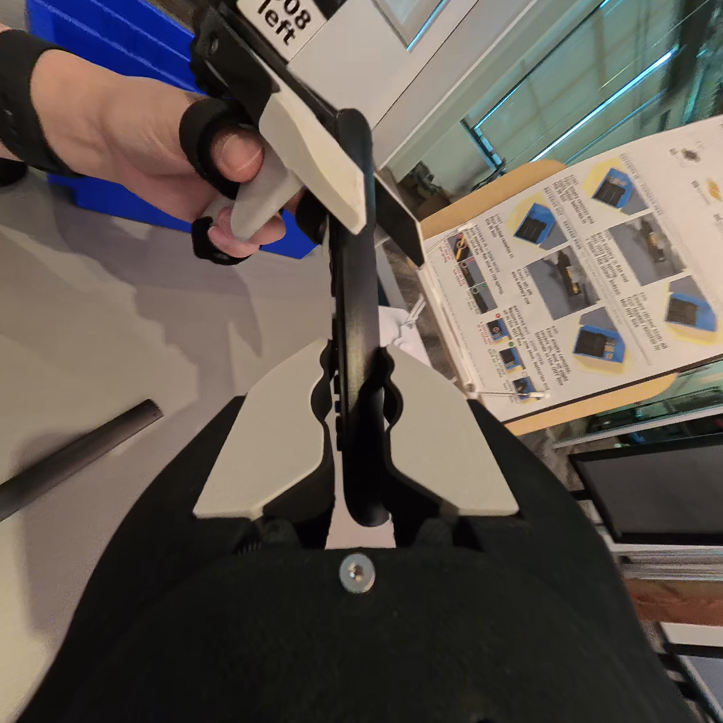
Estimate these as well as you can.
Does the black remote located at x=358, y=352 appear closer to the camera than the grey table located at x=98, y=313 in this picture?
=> yes
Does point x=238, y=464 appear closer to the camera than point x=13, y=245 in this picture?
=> yes
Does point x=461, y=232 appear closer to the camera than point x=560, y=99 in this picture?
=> yes
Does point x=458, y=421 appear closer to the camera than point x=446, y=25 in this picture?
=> yes
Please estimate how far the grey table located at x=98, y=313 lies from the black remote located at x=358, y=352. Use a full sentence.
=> In the real scene, the grey table located at x=98, y=313 and the black remote located at x=358, y=352 are separated by 27.2 cm, point to point.
